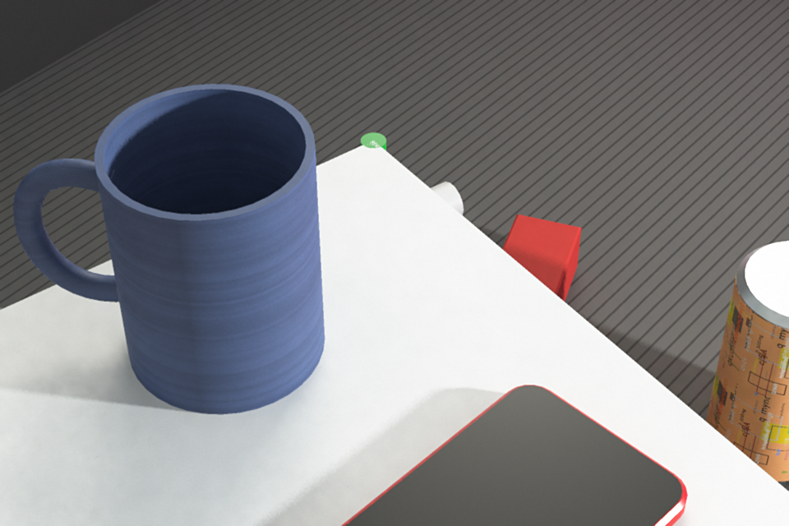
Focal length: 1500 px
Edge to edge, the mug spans 11 cm.
